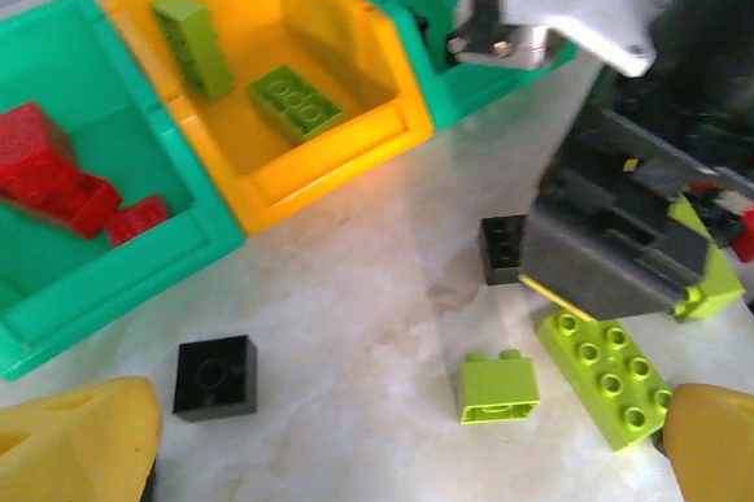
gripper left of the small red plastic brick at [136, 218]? No.
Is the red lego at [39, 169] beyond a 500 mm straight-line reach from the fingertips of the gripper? No.
